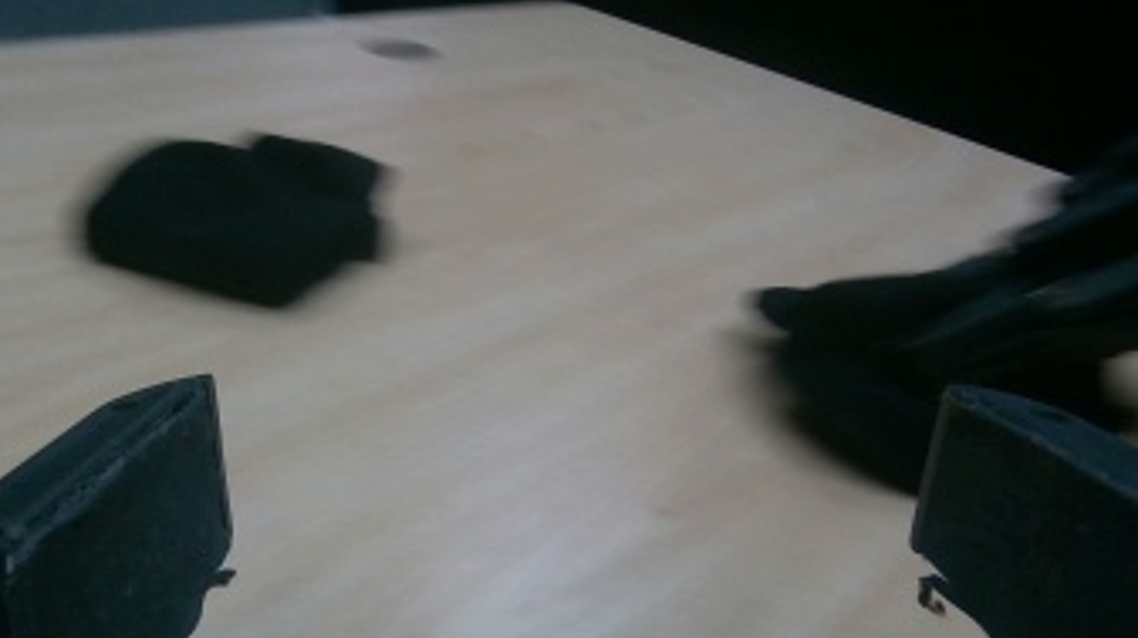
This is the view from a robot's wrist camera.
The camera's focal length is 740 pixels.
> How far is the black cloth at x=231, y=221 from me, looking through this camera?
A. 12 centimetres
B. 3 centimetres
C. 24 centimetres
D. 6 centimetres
C
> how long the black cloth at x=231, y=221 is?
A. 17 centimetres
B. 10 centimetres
B
